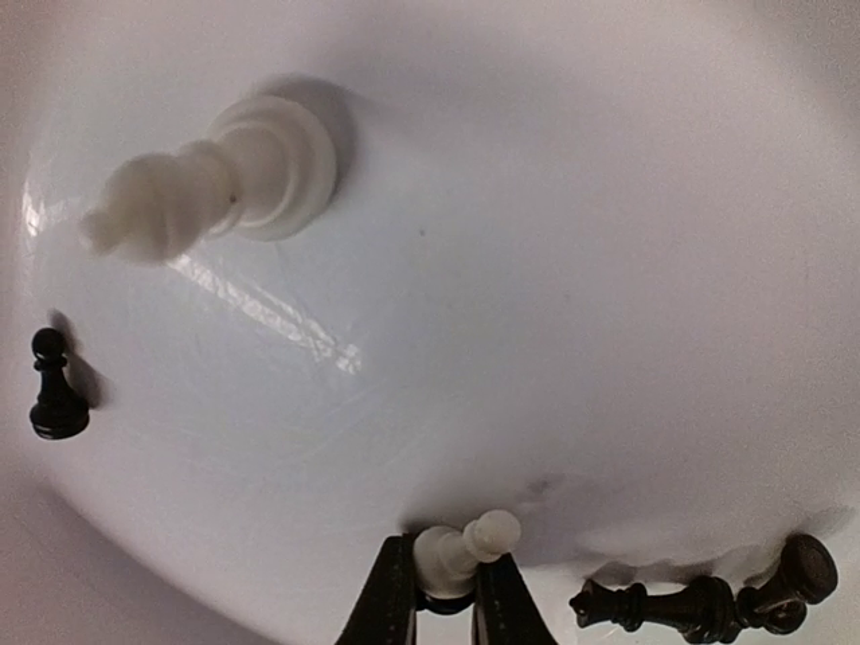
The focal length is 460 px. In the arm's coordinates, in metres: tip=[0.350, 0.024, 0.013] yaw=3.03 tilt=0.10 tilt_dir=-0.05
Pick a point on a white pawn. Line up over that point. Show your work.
White pawn: at (449, 554)
Going straight down, the gripper lands at: (445, 559)
Gap right in the image ≈ 0.001 m
Gap up in the image ≈ 0.014 m
Image right, in the arm's axes = (cos(yaw), sin(yaw)) = (cos(3.03), sin(3.03)) = (-0.994, 0.111)
Image up, in the arm's axes = (-sin(yaw), cos(yaw)) = (-0.111, -0.994)
Move = gap right × image right + gap up × image up = 0.001 × (-0.994, 0.111) + 0.014 × (-0.111, -0.994) = (-0.003, -0.014) m
New position = tip + move = (0.350, 0.024) + (-0.003, -0.014) = (0.347, 0.010) m
Length of the move = √((-0.003)² + (-0.014)²) = 0.014 m
Lined up to begin with (within 0.02 m)? 0.014 < 0.02, so yes
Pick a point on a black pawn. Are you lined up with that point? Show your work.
Black pawn: at (61, 413)
Going straight down, the gripper lands at: (445, 559)
Gap right in the image ≈ -0.085 m
Gap up in the image ≈ 0.039 m
Image right, in the arm's axes = (cos(yaw), sin(yaw)) = (cos(3.03), sin(3.03)) = (-0.994, 0.111)
Image up, in the arm's axes = (-sin(yaw), cos(yaw)) = (-0.111, -0.994)
Move = gap right × image right + gap up × image up = -0.085 × (-0.994, 0.111) + 0.039 × (-0.111, -0.994) = (0.080, -0.048) m
New position = tip + move = (0.350, 0.024) + (0.080, -0.048) = (0.430, -0.024) m
Length of the move = √(0.080² + (-0.048)²) = 0.093 m
Lined up (within 0.02 m)? 0.093 ≥ 0.02, so no
